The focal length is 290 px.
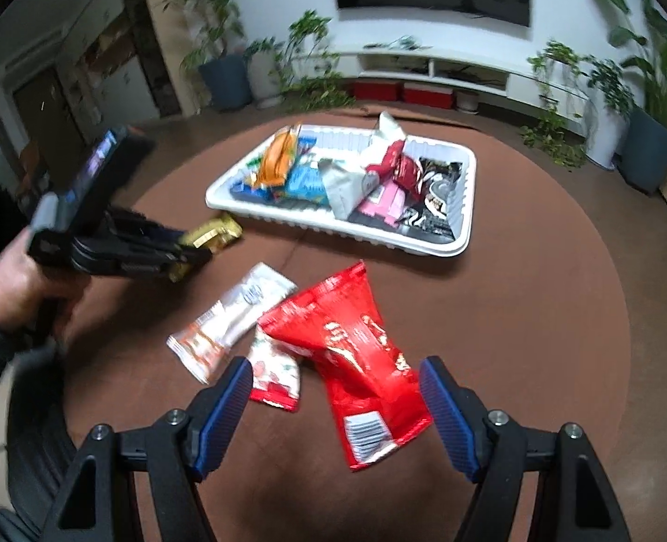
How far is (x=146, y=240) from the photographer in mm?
194

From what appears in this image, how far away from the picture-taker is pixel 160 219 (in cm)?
32.1

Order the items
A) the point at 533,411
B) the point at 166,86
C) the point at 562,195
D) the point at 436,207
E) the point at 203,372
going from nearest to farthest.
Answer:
the point at 533,411, the point at 203,372, the point at 436,207, the point at 562,195, the point at 166,86

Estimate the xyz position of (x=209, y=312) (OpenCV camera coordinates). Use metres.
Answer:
(-0.096, 0.032, 0.205)

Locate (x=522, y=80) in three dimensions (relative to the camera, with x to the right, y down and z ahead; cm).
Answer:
(103.5, -107.8, 105.7)

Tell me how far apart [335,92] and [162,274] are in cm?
185.6

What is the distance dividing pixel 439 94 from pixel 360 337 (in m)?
1.89

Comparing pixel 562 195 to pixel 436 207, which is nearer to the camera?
pixel 436 207

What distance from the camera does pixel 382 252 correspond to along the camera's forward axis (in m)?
0.23

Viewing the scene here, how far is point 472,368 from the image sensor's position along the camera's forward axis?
161 millimetres

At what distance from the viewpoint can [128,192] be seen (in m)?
1.49

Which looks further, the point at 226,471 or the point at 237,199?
the point at 237,199

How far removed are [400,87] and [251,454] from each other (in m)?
2.03

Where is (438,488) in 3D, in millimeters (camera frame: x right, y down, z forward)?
(59, 121, 118)

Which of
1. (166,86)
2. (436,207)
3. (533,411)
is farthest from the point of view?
(166,86)

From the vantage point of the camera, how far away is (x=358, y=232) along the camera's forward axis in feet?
0.71

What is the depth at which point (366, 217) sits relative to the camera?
0.23 metres

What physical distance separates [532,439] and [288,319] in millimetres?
131

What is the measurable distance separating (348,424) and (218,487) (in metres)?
0.10

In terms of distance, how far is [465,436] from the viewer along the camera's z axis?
2.50 inches

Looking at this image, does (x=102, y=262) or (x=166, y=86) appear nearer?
(x=102, y=262)

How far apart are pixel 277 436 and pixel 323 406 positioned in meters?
0.04

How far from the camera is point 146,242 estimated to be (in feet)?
0.63
